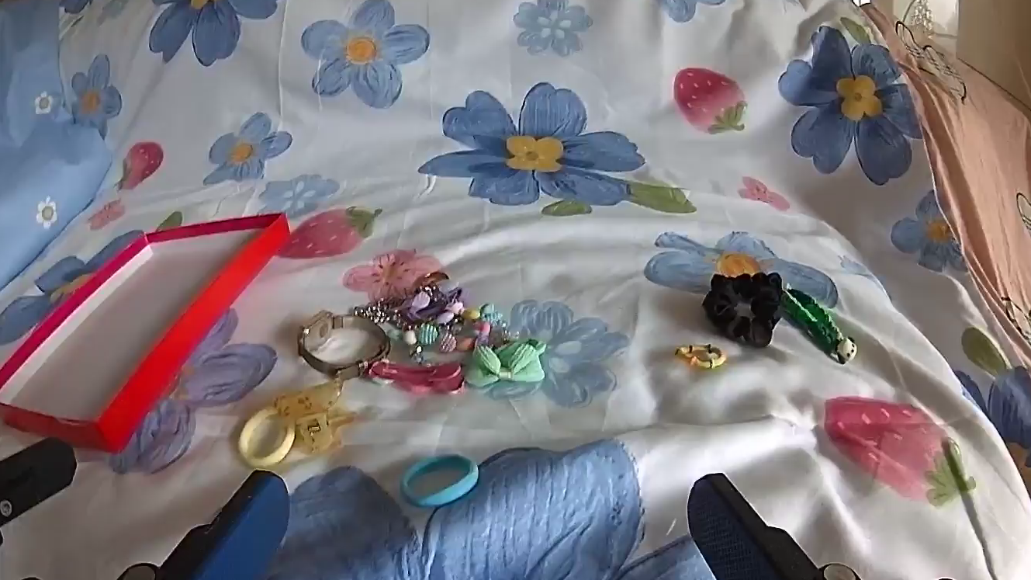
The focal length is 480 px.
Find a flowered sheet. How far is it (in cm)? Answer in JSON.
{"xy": [621, 124], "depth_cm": 62.2}
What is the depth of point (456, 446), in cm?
24.1
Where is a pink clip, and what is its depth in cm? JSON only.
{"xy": [418, 380], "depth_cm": 28.9}
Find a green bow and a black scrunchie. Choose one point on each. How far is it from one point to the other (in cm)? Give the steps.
Green bow: at (517, 362), depth: about 28.4 cm
Black scrunchie: at (741, 306), depth: about 31.7 cm
Difference across the image: about 17.4 cm
Depth difference = 31.7 - 28.4 = 3.3 cm
Straight-line distance = sqrt(difference across the image^2 + depth difference^2) = sqrt(17.4^2 + 3.3^2) = 17.7 cm
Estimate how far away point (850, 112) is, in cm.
50.2
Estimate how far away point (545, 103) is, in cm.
61.9
